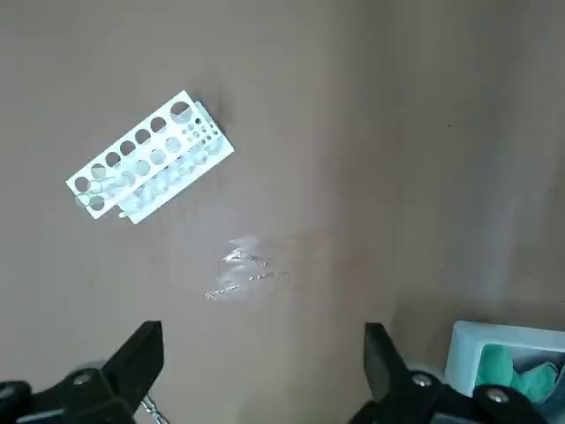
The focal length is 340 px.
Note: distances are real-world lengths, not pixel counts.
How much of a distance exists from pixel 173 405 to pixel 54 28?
0.70 meters

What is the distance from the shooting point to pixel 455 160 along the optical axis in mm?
580

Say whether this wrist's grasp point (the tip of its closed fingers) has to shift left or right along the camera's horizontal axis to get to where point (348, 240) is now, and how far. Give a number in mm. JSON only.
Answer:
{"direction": "right", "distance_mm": 122}

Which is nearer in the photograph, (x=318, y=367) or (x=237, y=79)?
(x=237, y=79)

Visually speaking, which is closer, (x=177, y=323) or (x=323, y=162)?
(x=323, y=162)

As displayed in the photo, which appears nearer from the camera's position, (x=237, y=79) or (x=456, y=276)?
(x=237, y=79)

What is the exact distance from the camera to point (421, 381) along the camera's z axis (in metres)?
0.09

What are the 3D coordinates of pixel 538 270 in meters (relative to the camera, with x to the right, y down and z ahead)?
(0.461, 0.097, 0.614)

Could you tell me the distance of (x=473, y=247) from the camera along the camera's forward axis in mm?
607

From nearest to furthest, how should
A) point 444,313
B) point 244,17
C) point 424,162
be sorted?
point 244,17, point 424,162, point 444,313

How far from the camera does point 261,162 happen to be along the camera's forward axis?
22.89 inches

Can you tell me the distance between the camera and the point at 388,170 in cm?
58.4

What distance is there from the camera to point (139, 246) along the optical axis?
0.61 meters

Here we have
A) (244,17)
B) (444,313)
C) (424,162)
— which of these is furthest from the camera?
(444,313)

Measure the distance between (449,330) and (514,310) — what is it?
0.12 metres

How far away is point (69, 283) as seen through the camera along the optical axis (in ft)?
2.04

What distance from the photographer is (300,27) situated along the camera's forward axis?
0.55 m

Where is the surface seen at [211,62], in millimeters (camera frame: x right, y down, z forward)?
(-118, -251, 554)

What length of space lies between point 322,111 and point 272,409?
1.852 feet

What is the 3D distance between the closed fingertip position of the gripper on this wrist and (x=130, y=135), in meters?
0.42

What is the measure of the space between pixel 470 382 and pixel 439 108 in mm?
461

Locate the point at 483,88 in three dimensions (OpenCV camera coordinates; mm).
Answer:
(329, -211, 560)

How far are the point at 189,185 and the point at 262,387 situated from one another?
407 mm

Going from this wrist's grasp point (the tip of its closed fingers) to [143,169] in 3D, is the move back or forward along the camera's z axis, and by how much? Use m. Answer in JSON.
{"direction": "forward", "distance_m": 0.333}

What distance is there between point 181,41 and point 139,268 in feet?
1.29

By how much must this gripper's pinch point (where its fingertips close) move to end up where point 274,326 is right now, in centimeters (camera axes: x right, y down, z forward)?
(-1.0, 15.2, 47.8)

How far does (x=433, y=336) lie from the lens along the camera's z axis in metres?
0.64
